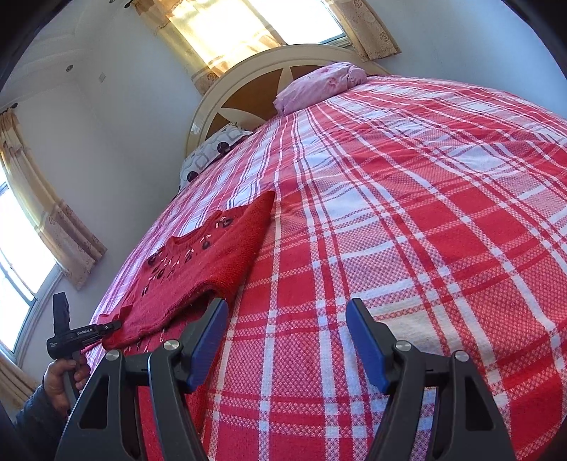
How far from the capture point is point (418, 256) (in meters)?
0.121

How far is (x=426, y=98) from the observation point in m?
0.327

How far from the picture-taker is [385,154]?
0.819ft

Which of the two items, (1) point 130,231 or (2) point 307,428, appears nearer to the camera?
(2) point 307,428

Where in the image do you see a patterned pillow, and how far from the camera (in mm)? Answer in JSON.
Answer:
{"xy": [213, 153], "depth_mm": 1261}

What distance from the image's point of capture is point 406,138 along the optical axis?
25.2 cm

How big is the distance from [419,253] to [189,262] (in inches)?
12.02

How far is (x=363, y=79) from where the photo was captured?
2.932 feet

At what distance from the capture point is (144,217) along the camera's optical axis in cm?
178.1

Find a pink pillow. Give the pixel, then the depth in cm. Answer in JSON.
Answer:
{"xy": [319, 85], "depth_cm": 93.9}

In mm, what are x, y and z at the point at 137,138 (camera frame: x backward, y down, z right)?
(-1623, -1062, -1482)

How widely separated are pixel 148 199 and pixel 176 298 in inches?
85.25

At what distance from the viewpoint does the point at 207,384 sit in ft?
0.429

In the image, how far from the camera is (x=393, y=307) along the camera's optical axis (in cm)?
10.7

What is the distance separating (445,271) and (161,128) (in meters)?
2.221

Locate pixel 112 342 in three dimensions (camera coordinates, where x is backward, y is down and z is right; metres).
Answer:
(-0.283, 0.184, -0.328)

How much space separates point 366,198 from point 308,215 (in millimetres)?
67

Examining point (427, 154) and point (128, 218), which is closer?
point (427, 154)

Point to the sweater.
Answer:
[198, 266]

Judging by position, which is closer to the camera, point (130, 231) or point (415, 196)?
point (415, 196)

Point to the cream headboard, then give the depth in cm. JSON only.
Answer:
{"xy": [269, 71], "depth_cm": 122.7}
